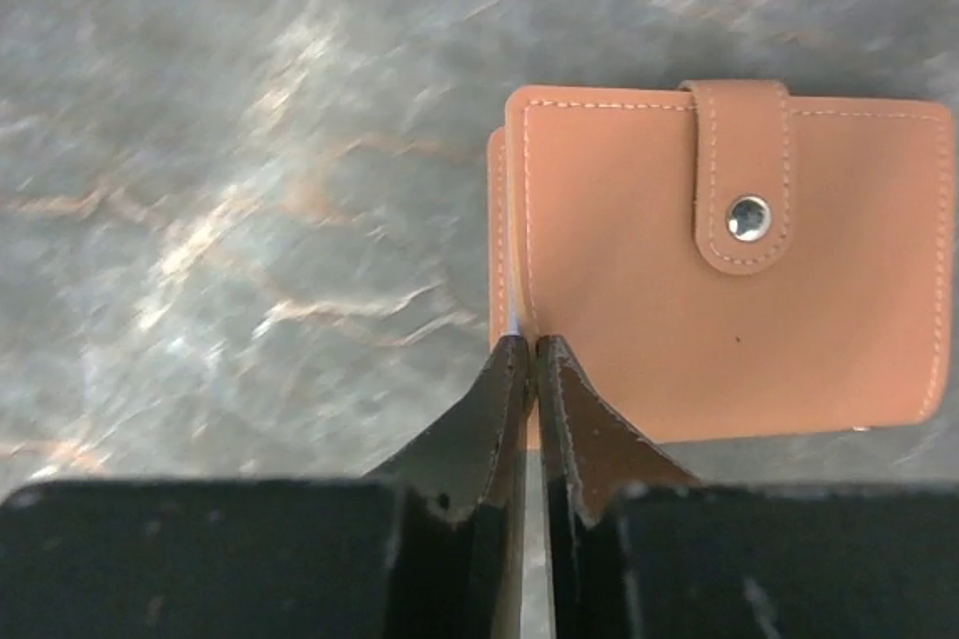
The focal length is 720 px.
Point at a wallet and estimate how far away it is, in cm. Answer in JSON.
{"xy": [723, 214], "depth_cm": 14.9}
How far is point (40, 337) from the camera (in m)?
0.17
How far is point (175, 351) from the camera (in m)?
0.17
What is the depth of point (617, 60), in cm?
16.5
